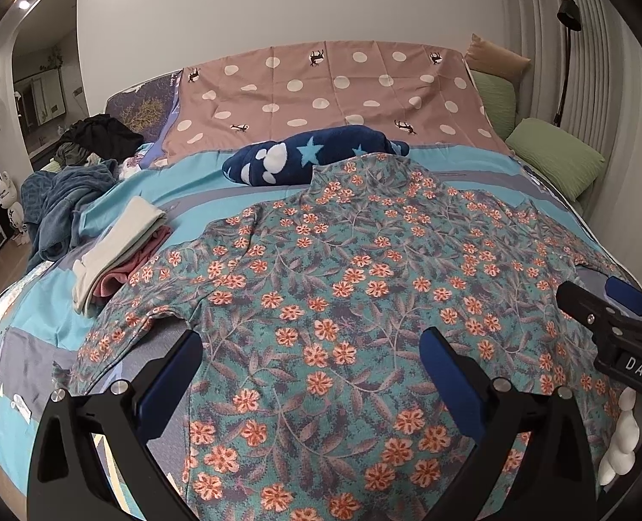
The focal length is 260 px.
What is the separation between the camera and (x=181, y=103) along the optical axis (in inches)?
36.23

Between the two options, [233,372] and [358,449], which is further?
[233,372]

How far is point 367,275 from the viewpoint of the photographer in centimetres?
24.6

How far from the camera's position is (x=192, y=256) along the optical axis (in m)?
0.262

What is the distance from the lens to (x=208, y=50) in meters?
0.897

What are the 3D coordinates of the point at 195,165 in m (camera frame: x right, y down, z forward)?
(-0.356, -0.272, 0.650)

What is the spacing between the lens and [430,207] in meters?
0.338

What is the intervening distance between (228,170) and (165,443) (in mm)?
530

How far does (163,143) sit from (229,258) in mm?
926

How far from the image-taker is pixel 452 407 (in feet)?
0.240

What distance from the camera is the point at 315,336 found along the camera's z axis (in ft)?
0.639

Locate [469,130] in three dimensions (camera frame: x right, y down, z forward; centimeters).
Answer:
(63.3, -54.4, 87.7)

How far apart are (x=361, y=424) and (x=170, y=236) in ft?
1.193

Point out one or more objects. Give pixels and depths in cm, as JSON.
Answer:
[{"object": "pink polka-dot sheet", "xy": [336, 95], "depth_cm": 92.5}, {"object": "floral shirt", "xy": [358, 278], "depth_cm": 24.4}, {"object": "navy star-print fleece", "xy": [308, 154], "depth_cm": 43.3}]

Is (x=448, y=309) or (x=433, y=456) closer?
(x=433, y=456)

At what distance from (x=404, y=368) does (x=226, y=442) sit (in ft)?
0.437

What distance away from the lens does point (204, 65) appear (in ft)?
3.013

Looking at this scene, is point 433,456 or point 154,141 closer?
point 433,456
